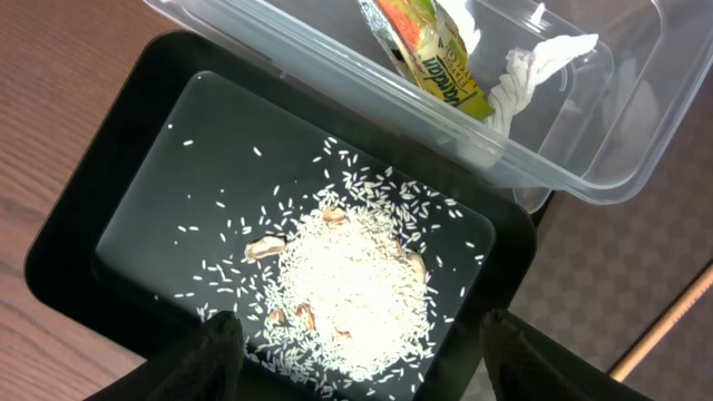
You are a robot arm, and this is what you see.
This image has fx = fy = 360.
For the log: distance between the point at (566, 25) and the point at (674, 303)? Measure in centimeters.
=> 21.6 centimeters
Depth of the point at (104, 192) from the viewer? Measure in centimeters.
=> 24.1 centimeters
Estimate the real-world distance between the point at (153, 302) and the point at (459, 48). Measure in centimeters.
=> 27.4 centimeters
Give the depth of the point at (534, 35) relative to the camera. Measure in centimeters.
=> 26.3 centimeters
